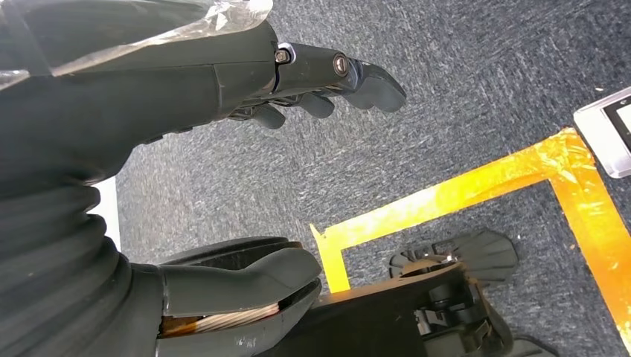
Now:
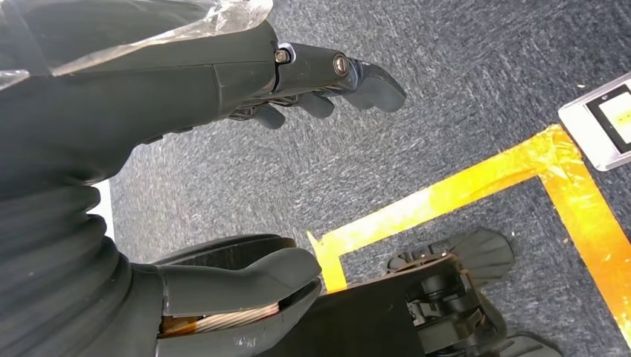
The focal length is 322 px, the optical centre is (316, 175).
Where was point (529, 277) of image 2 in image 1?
[532, 281]
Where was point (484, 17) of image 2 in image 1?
[503, 13]
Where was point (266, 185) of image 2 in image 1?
[271, 175]
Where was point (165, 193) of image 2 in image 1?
[169, 179]
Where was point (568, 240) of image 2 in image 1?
[574, 246]
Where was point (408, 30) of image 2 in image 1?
[422, 23]
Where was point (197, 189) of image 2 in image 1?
[201, 176]
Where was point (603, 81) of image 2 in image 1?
[623, 85]
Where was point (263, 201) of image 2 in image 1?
[267, 191]
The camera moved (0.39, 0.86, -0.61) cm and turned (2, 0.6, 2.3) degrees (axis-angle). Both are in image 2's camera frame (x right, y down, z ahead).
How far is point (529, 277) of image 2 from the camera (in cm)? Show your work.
In image 1: (532, 281)
Lens distortion: small
Corrected for the turn = (532, 281) rotated by (-2, -0.6, -2.3) degrees = (534, 284)
Shift in y = 284 - 277 = 7 px, too small to triangulate
Depth by eye: about 50.8 cm
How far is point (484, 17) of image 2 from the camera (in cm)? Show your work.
In image 1: (503, 13)
Lens distortion: small
Corrected for the turn = (503, 13) rotated by (-2, -0.6, -2.3) degrees = (489, 21)
Shift in x = 489 - 484 = 5 px, too small to triangulate
Depth by eye: about 58.5 cm
